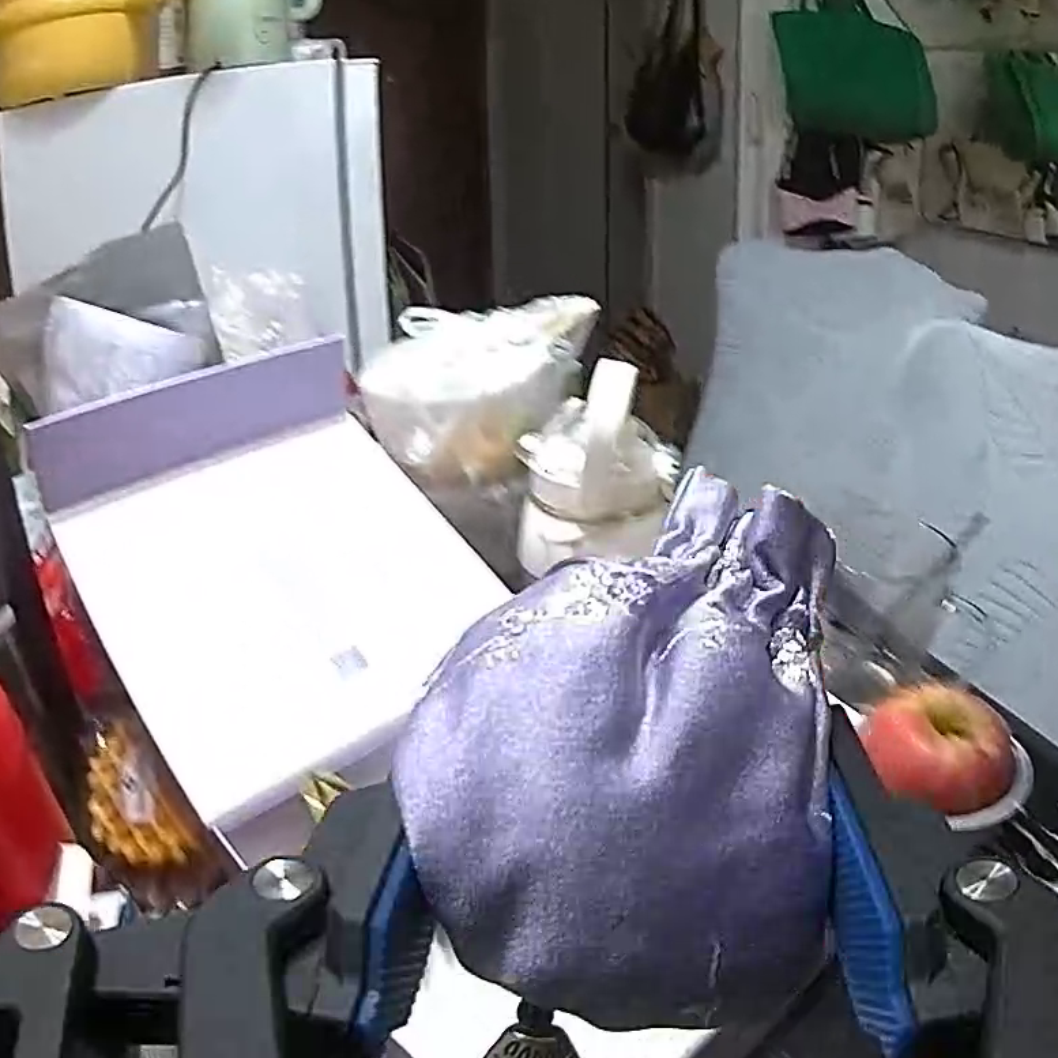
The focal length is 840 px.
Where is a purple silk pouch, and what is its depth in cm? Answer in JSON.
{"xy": [610, 770], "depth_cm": 8.8}
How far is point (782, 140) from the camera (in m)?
1.95
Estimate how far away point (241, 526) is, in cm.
45.4
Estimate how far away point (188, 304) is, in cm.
56.6
